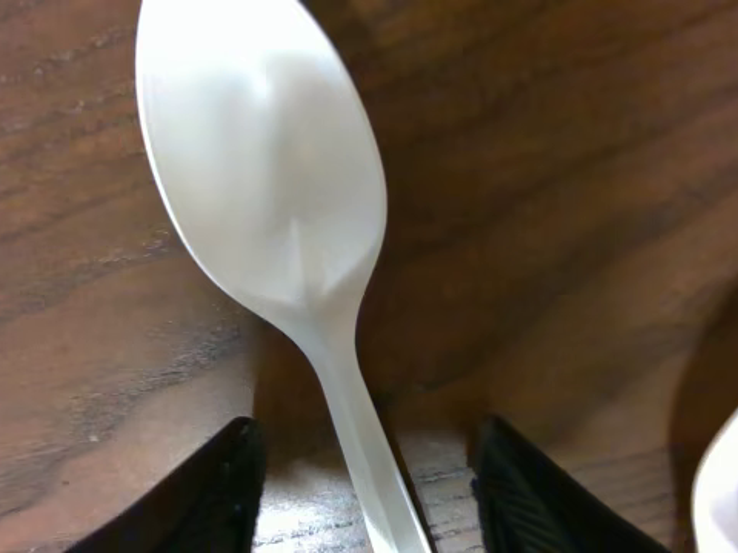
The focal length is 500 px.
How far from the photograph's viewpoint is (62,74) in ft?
0.31

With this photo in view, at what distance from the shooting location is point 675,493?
100 mm

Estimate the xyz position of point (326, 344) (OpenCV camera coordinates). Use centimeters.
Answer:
(-0.8, 1.3, 9.5)

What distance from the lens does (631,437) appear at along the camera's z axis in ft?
0.32

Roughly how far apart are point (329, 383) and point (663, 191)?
0.07 meters

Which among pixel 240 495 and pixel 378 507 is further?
pixel 378 507

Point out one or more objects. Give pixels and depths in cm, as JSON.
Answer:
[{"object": "white spoon", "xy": [263, 154], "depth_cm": 8.7}]

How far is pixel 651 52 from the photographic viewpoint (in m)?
0.09

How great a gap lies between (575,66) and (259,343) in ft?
0.26

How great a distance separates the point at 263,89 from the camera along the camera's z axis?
86 mm

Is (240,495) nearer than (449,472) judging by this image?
Yes

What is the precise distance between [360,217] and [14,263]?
2.80 inches

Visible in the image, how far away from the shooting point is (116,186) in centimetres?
9.6

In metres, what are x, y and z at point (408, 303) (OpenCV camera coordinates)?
(0.007, 0.005, 0.097)

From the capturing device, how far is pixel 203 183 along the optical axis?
87mm

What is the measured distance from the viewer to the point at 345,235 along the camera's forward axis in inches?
3.53

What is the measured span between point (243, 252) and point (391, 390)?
3.9 centimetres
